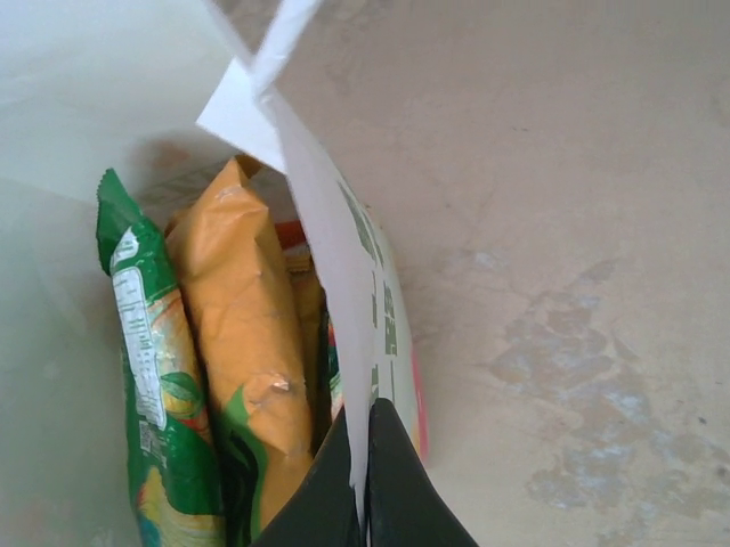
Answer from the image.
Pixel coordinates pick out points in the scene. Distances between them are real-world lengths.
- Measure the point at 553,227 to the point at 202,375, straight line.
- 26.7 cm
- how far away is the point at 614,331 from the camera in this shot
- 30.9 cm
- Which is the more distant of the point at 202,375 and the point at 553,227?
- the point at 553,227
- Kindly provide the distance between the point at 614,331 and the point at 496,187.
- 13.1 cm
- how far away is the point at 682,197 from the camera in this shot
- 31.1 cm
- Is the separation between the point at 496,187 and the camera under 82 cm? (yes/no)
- yes
